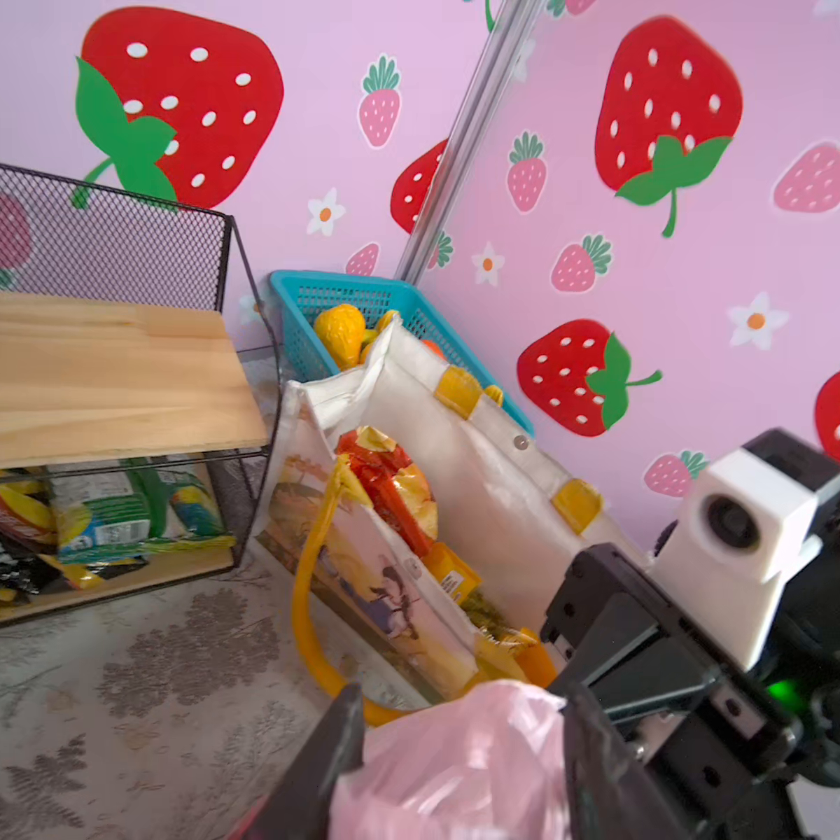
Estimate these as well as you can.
By how much should the gripper move forward to bring its tips level with the red-orange snack packet, in cm?
Answer:
about 28.8cm
Tell me the sideways offset of the red-orange snack packet relative to the end effector. Measure in cm.
Answer:
left 5.7cm
